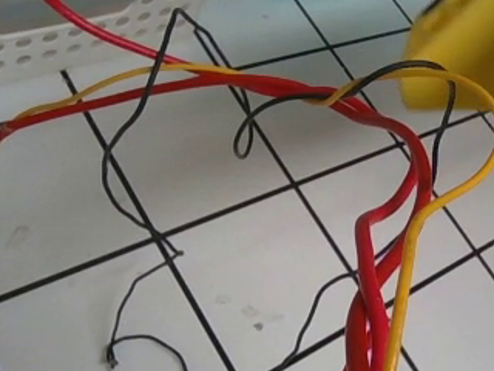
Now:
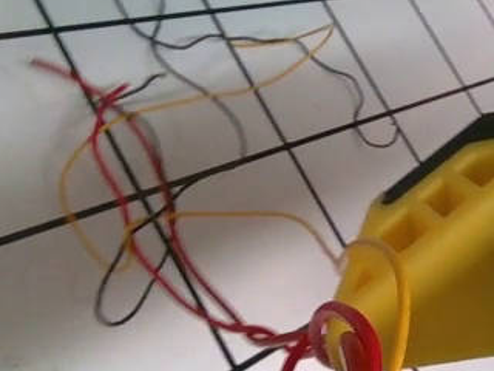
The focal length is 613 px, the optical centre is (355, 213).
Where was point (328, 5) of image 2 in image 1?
hidden
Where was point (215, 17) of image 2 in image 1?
[333, 52]
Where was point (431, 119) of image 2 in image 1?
out of view
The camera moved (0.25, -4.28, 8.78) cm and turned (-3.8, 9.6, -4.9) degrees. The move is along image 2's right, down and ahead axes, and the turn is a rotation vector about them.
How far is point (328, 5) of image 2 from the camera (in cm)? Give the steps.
Same point in image 1: hidden, so can't triangulate
Estimated depth ≈ 45.1 cm
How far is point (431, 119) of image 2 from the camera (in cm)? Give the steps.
Same point in image 1: out of view, so can't triangulate
Estimated depth ≈ 46.6 cm
